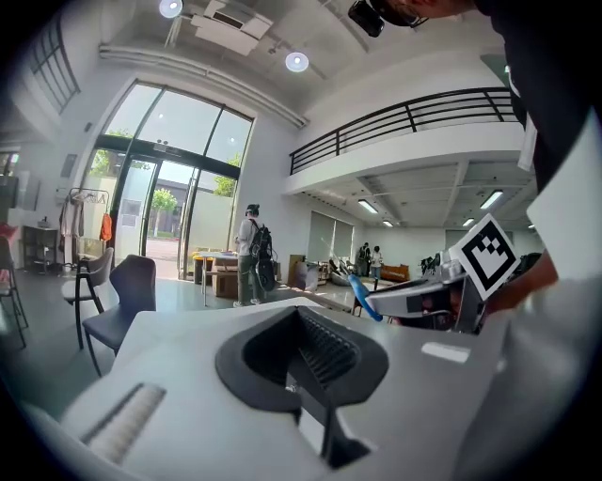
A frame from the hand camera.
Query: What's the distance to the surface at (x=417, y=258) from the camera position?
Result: about 449.1 centimeters
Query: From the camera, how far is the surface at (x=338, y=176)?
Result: about 246.1 centimeters
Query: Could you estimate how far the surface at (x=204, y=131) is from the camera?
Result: about 251.8 centimeters
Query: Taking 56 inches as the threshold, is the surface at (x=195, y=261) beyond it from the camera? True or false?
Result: true
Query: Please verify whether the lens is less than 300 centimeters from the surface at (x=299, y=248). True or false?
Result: false
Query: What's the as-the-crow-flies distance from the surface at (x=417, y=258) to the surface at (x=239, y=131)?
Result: about 723.9 centimeters
